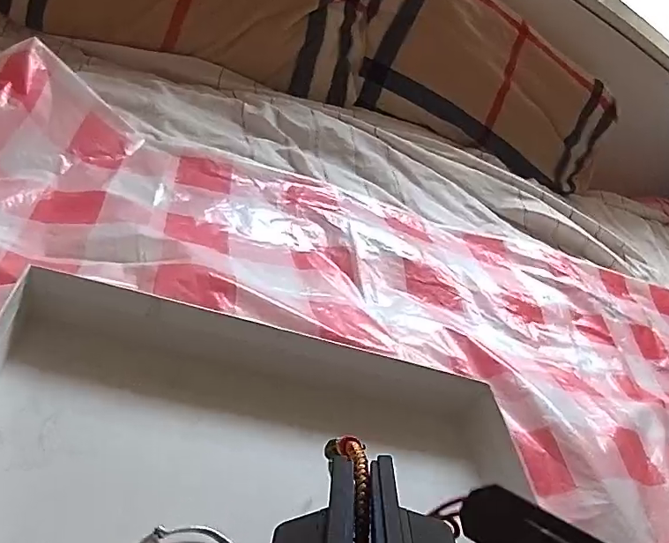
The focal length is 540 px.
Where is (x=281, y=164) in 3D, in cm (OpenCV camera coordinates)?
(-6.2, -12.7, 63.4)

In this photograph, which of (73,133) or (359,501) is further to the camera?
(73,133)

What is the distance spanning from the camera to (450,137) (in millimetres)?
917

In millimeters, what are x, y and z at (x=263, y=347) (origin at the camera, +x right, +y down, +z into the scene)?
(-39, 41, 294)

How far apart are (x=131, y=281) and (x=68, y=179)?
6.42 inches

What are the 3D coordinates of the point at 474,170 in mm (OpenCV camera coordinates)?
(213, -158, 807)

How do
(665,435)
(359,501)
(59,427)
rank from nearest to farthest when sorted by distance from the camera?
(359,501) < (59,427) < (665,435)

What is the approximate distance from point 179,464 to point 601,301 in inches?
22.81

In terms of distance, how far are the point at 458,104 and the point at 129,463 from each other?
838mm

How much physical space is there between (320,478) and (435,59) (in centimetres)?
79.7

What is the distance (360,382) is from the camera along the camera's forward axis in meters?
0.316

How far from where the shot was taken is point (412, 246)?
552 millimetres

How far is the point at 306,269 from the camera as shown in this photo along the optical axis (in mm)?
448

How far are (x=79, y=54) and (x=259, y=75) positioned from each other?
272 millimetres

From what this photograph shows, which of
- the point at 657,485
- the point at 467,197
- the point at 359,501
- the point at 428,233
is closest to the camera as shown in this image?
the point at 359,501

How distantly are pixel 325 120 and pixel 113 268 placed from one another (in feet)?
1.516

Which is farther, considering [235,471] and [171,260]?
[171,260]

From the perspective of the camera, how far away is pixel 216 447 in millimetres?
253

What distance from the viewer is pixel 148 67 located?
705mm

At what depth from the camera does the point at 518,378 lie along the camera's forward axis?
400 millimetres

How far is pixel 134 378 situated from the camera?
0.264 m

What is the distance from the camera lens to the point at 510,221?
2.558 ft

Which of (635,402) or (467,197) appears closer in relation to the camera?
(635,402)
